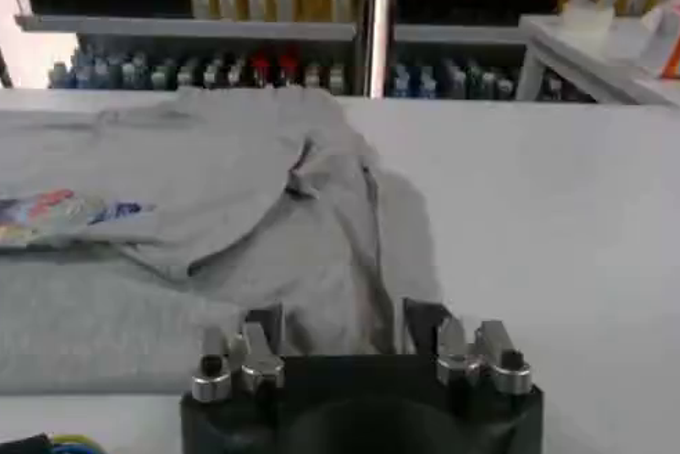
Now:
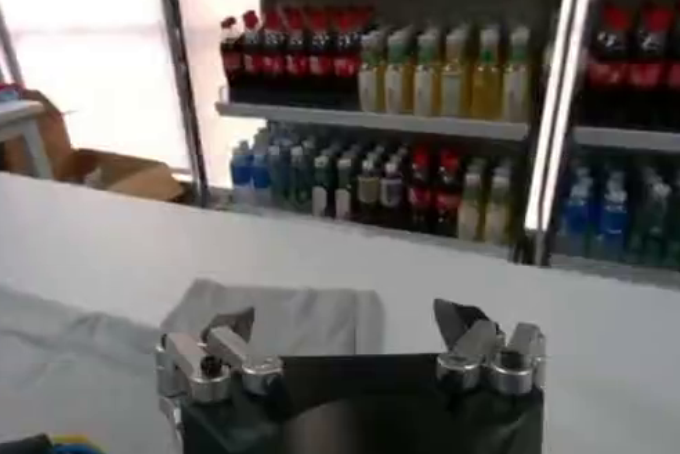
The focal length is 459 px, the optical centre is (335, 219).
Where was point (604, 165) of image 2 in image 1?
[416, 61]
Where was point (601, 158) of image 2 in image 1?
[413, 55]
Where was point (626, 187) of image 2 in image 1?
[435, 77]
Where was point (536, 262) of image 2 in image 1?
hidden
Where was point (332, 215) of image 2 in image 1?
hidden
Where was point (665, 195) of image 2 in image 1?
[463, 81]
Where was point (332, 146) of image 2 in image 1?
[166, 61]
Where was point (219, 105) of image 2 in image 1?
[20, 18]
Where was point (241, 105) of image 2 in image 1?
[49, 17]
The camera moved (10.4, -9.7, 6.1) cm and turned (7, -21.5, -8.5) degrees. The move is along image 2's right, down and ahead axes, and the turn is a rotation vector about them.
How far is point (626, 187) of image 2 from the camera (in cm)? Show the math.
In image 1: (435, 77)
Lens distortion: small
With the camera's turn undone = (435, 77) rotated by (-7, 21.5, 8.5) degrees = (655, 150)
Parallax in y = 150 - 187 = -37 px
Pixels from centre = 150 - 219 = -69 px
Depth = (focal length * move down - pixels from centre * move ahead) / parallax = (459 * (-9.7) - (-69) * 6.1) / (-37) = (-4452.3 - (-420.9)) / (-37) = -4031.4 / (-37) = 109.0 cm
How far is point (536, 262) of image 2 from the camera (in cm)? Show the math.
In image 1: hidden, so can't triangulate
Depth ≈ 112.0 cm
